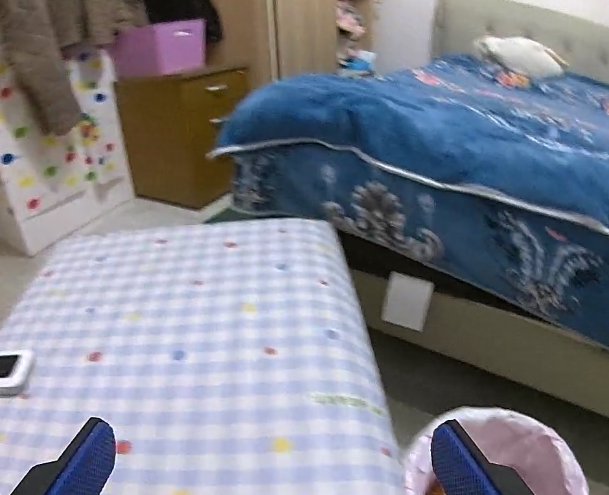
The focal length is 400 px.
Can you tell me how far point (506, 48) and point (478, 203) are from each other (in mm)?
1675

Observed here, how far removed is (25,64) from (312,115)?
1138mm

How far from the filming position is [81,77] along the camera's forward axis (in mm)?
1408

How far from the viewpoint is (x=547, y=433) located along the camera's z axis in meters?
0.438

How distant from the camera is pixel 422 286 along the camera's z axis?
0.702 metres

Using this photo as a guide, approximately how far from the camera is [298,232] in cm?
60.2

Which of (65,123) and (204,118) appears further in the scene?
(204,118)

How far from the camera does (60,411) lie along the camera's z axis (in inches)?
12.10

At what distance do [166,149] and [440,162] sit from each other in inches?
51.52

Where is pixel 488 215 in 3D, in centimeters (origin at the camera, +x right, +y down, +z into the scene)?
(27.9, -5.7, 56.2)

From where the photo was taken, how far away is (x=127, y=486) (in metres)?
0.248

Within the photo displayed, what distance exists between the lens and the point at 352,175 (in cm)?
66.8

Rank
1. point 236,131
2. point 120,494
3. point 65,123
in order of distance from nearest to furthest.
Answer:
1. point 120,494
2. point 236,131
3. point 65,123

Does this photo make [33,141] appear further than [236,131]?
Yes

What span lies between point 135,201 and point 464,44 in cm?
204.9

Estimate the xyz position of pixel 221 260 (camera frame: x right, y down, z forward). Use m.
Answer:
(-0.112, 0.017, 0.533)

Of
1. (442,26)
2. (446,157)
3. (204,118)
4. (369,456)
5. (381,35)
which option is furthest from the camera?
(381,35)

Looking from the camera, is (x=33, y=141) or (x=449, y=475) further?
(x=33, y=141)

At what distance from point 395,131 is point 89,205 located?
1494 mm

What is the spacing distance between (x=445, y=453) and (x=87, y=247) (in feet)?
2.051

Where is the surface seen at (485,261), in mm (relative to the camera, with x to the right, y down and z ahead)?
(292, 14, 600)

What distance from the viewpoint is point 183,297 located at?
46.5 centimetres

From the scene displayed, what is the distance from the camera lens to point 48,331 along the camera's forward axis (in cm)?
40.7
